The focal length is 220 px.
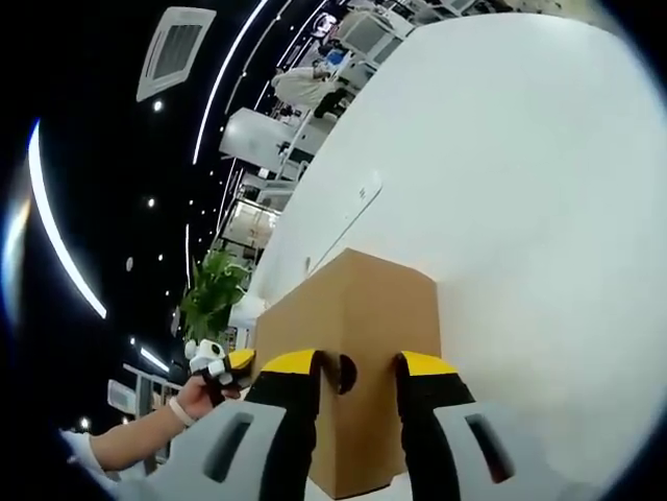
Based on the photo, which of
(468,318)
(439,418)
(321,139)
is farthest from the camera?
(321,139)

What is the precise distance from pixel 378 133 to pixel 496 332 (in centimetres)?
38.2

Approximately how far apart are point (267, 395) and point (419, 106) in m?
0.38

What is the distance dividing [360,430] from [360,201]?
31.5 cm

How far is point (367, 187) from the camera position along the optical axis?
340mm

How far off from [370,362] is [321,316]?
0.04 meters

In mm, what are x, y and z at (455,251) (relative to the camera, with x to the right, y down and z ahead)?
(91, -3, 169)

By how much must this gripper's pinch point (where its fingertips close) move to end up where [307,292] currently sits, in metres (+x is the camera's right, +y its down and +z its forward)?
(-0.041, -0.027, 0.037)

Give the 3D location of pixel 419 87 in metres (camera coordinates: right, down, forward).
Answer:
(0.128, -0.298, 0.290)

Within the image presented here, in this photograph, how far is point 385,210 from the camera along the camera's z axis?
278 mm

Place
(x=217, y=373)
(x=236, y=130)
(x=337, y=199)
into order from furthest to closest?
(x=236, y=130), (x=337, y=199), (x=217, y=373)

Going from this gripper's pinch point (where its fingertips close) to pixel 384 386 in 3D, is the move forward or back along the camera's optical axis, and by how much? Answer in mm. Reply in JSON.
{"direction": "back", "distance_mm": 22}

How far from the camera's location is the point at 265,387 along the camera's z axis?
0.226 ft

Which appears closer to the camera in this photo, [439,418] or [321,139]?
[439,418]

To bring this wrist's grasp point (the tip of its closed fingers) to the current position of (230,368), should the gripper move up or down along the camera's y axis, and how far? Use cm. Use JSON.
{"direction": "down", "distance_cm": 11.4}

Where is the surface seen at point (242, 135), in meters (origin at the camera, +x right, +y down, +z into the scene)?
(-2.365, -2.700, 4.001)

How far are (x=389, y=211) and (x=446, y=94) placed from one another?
0.20 metres

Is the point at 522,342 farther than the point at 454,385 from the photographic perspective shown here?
Yes

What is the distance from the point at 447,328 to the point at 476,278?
0.04 metres

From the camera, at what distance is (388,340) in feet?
0.40

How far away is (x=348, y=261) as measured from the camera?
0.13 metres

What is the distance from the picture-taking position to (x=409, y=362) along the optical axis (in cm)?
9.3

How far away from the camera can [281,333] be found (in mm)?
193

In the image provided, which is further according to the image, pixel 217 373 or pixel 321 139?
pixel 321 139

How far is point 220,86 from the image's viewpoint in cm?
294.2

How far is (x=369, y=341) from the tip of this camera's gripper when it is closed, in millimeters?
16

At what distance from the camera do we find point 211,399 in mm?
262
